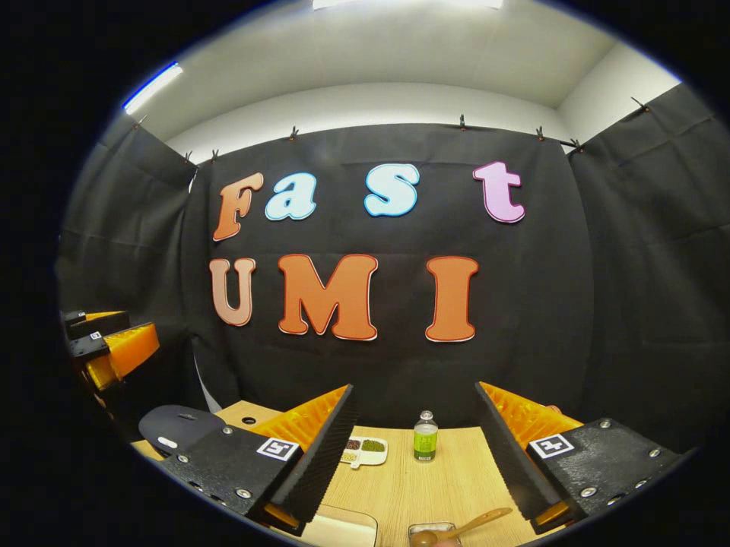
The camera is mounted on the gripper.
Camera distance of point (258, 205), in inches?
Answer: Roughly 37.3 inches.
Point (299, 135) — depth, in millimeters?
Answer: That's 970 millimeters.
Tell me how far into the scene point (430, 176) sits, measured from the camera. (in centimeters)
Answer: 80.8 centimeters or so.
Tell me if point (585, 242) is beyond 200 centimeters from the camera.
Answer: no
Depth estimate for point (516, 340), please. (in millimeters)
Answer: Its depth is about 665 millimeters.
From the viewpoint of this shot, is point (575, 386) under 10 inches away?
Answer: no
